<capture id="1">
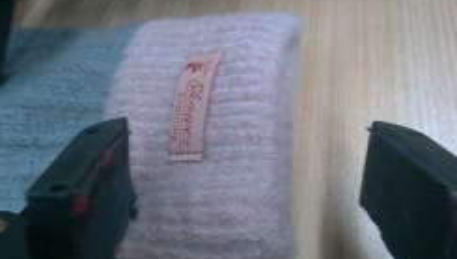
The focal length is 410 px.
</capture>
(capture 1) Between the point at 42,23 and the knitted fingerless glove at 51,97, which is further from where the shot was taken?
The point at 42,23
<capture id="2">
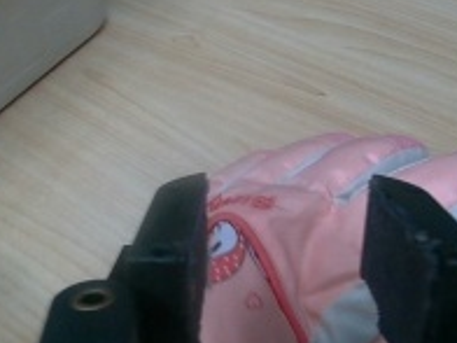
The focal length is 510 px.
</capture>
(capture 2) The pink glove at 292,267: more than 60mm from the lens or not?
Yes
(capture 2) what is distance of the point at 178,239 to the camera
77mm
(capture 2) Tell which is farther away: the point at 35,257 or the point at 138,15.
The point at 138,15
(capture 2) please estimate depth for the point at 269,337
142mm
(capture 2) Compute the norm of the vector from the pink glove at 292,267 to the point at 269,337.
22mm
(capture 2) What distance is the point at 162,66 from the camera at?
329mm
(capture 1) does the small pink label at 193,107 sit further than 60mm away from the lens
Yes
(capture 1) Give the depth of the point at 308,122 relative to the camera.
139mm
